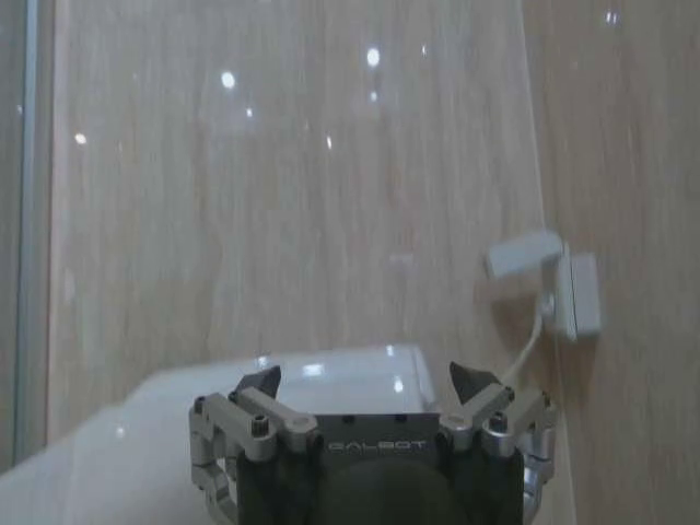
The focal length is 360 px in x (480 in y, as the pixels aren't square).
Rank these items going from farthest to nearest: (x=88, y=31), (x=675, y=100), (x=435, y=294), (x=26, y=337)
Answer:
(x=88, y=31) > (x=26, y=337) > (x=435, y=294) > (x=675, y=100)

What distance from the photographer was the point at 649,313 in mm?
419

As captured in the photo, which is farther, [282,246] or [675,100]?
[282,246]

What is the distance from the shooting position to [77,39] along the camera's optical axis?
2.712 feet

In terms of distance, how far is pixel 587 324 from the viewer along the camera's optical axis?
1.734ft

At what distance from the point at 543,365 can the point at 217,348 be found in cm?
59.8

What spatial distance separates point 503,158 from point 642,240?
27.0 centimetres

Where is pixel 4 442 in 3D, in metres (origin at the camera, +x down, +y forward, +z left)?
(0.252, 0.671, 0.664)

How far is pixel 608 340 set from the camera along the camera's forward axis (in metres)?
0.50

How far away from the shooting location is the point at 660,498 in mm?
423

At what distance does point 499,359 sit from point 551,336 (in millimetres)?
92

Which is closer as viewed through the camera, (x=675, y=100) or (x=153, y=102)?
(x=675, y=100)

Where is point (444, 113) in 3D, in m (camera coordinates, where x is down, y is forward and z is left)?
(-0.225, 0.684, -0.181)

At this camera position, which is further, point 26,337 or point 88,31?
point 88,31

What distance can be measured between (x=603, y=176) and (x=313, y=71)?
1.814ft

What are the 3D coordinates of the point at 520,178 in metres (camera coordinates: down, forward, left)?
(-0.121, 0.636, -0.306)

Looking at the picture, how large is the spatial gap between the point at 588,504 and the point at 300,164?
2.205ft

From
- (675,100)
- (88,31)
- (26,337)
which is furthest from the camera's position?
(88,31)

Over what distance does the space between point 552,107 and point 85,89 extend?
3.268ft

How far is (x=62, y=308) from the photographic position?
29.51 inches

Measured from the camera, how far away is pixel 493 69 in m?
0.68

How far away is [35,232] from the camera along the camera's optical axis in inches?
29.57

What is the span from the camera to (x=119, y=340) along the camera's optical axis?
0.72m
